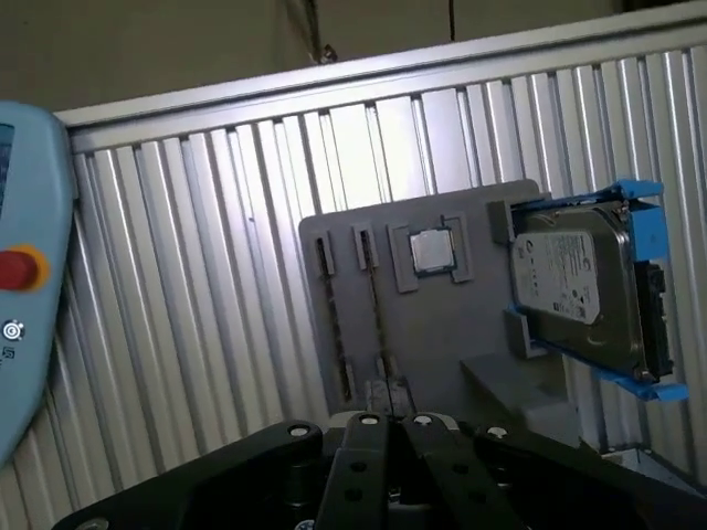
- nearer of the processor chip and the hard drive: hard drive
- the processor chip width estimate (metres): 0.03
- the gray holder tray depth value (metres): 0.38
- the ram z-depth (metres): 0.37
